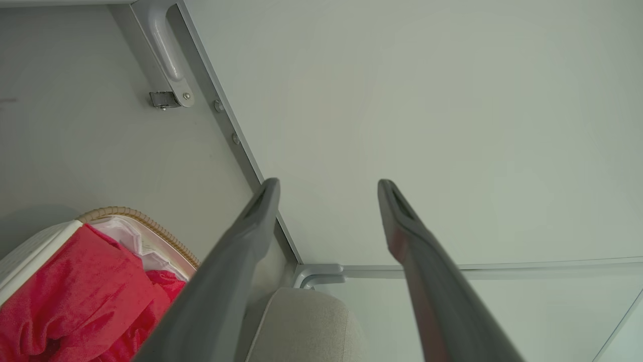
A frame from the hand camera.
<question>depth check: the point at (87,157) vs the point at (424,186), which is farther
Format: JSON</question>
<answer>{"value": "point at (424,186)"}</answer>
<question>depth check: the point at (234,199) vs the point at (371,149), which is farther
Format: JSON</question>
<answer>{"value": "point at (234,199)"}</answer>
<question>depth check: the point at (475,36) vs the point at (361,231), which is farther
Format: JSON</question>
<answer>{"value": "point at (361,231)"}</answer>
<question>The point at (264,173) from the point at (424,186), distance? In centimeters, please. Format: JSON</question>
<answer>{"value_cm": 46.7}</answer>
<question>Tell me if the point at (264,173) is nearer to the camera than 40 centimeters. Format: JSON</question>
<answer>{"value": false}</answer>
<question>Taking depth into account, what's the distance between the point at (234,199) and the point at (87,157)? In centimeters, please. Format: JSON</question>
<answer>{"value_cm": 38.6}</answer>
